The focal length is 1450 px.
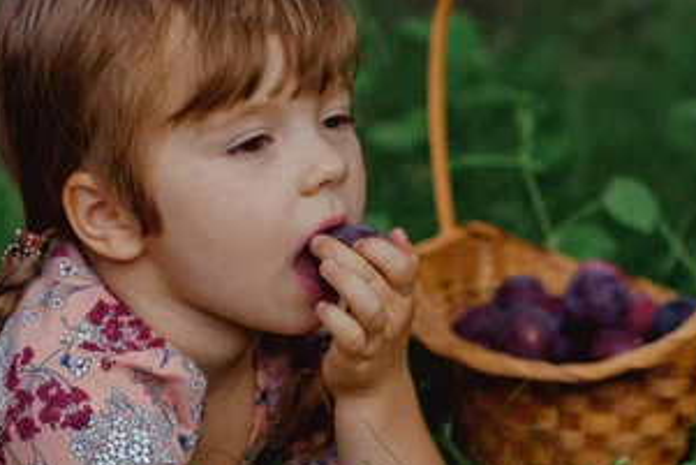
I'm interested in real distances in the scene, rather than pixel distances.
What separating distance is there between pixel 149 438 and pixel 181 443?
12 centimetres

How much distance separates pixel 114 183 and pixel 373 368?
406mm

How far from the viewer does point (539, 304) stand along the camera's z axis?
7.92ft

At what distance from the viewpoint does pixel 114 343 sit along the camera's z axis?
182 cm

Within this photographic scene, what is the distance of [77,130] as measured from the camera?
1818mm

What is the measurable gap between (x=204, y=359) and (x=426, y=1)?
11.7 ft

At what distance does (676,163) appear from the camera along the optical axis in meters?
3.67

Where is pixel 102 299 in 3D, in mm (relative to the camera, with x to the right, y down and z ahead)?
(-316, 86, 1856)

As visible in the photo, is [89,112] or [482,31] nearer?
[89,112]

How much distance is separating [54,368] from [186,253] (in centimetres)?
22

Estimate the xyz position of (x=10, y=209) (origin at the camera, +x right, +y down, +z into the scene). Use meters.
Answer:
(-0.73, -0.05, 3.10)

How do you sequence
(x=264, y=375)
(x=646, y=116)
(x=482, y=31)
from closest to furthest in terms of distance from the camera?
1. (x=264, y=375)
2. (x=646, y=116)
3. (x=482, y=31)

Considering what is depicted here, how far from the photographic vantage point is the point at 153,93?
1.75m

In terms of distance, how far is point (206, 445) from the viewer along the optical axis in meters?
2.03

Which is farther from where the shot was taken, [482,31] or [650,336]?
[482,31]

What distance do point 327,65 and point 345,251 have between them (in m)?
0.25

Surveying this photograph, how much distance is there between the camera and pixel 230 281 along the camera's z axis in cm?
179

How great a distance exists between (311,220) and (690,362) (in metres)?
0.67

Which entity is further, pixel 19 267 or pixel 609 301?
pixel 609 301

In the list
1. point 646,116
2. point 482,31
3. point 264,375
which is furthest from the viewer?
point 482,31

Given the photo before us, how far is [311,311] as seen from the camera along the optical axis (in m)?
1.82

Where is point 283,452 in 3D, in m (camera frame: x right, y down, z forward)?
(-0.10, 0.34, 2.20)

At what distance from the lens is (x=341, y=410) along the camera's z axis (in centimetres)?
192
